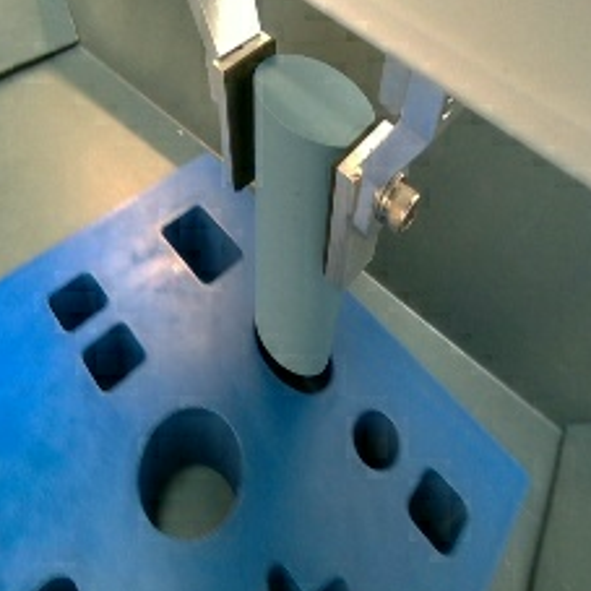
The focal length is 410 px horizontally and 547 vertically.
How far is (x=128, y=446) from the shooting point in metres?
0.17

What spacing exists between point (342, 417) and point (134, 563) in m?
0.10

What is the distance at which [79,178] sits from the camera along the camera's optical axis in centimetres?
30.9

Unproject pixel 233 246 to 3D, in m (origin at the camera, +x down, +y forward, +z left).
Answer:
(-0.022, 0.236, 0.037)

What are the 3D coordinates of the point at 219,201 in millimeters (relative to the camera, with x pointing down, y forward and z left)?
(-43, 248, 47)

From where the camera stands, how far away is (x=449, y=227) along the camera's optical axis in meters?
0.27

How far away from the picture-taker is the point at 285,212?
0.13m

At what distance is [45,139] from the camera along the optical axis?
325 mm

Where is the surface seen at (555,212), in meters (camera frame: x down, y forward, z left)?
(-0.036, 0.236, -0.148)

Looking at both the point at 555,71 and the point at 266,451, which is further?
the point at 266,451

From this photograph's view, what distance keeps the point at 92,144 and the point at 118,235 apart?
0.486 ft

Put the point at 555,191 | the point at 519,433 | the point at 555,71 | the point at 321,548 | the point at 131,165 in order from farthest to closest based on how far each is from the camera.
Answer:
the point at 131,165 → the point at 519,433 → the point at 555,191 → the point at 321,548 → the point at 555,71

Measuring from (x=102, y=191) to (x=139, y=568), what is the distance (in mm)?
230

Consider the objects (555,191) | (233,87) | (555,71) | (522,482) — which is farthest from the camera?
(555,191)

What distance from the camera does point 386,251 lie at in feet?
0.97

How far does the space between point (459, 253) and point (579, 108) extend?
0.713ft

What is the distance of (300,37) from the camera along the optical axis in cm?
28.0

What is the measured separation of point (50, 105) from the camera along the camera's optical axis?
348 mm

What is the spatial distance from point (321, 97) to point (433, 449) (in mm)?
130

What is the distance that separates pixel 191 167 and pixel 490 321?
209 mm

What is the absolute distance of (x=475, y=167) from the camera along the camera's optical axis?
0.25m

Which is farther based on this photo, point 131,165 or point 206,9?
point 131,165

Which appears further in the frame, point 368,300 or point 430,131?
point 368,300
